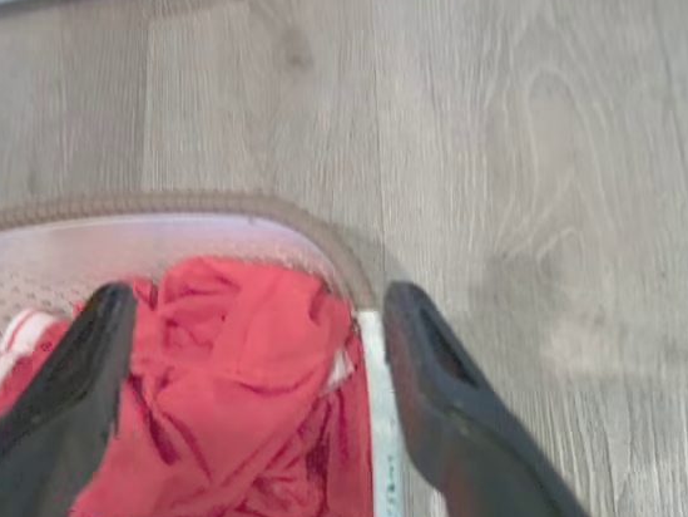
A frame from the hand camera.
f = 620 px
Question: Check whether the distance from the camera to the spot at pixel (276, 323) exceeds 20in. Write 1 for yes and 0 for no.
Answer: 0

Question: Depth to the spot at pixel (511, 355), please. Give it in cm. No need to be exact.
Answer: around 40cm

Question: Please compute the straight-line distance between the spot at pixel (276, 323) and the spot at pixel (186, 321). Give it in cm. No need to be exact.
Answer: around 6cm

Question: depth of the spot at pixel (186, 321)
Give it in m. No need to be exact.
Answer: around 0.35m

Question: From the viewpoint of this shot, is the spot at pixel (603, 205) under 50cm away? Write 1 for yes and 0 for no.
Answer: 1

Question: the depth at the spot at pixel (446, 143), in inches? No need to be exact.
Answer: around 17in

